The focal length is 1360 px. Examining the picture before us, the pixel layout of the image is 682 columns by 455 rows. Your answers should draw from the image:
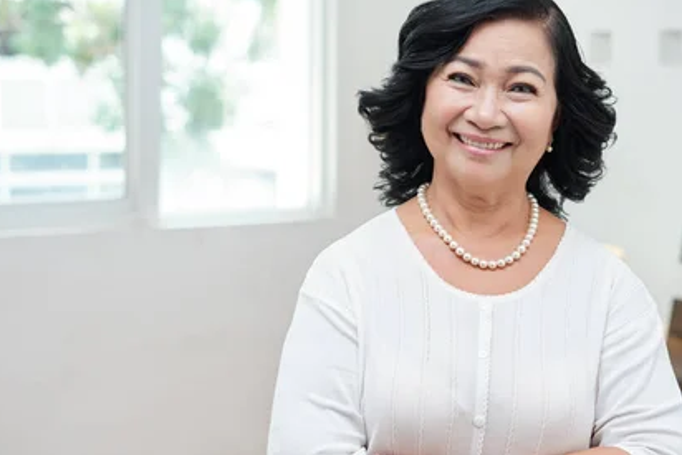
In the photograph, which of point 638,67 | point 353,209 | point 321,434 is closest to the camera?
point 321,434

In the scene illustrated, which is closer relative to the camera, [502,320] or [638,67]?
[502,320]

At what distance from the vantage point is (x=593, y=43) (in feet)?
13.9

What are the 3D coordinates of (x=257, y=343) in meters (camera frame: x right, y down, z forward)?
(-0.28, 0.39, 4.62)

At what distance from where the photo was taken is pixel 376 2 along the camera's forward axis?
15.8 ft

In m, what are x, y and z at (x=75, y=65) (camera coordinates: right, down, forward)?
(-0.83, -0.51, 4.30)

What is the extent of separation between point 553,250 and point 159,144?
303 cm

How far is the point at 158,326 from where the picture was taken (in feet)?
14.4

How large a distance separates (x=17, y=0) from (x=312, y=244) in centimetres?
128

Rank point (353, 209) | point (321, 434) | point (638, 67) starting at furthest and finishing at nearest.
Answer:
1. point (353, 209)
2. point (638, 67)
3. point (321, 434)

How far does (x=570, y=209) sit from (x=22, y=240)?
1.71 metres

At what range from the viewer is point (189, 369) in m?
4.49

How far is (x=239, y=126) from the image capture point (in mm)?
4725

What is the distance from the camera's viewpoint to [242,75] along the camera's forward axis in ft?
15.5

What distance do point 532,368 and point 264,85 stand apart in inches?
134

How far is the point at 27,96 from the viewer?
422 centimetres

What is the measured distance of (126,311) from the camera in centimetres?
433

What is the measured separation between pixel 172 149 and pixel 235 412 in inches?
35.9

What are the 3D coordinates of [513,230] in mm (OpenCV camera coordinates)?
(199, 4, 1563)

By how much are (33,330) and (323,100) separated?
1310 millimetres

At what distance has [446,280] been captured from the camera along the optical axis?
1508 millimetres

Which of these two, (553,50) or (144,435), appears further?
(144,435)
